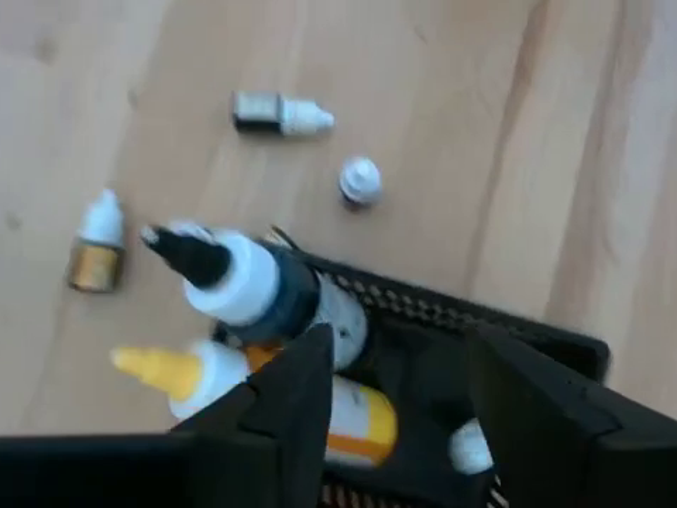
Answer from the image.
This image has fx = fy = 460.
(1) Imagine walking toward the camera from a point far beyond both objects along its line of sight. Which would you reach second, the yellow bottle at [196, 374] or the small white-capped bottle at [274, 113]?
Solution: the yellow bottle
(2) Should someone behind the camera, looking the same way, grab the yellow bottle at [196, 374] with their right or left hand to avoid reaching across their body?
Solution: left
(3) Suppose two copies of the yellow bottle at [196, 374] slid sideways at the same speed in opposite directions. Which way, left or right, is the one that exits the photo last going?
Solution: right
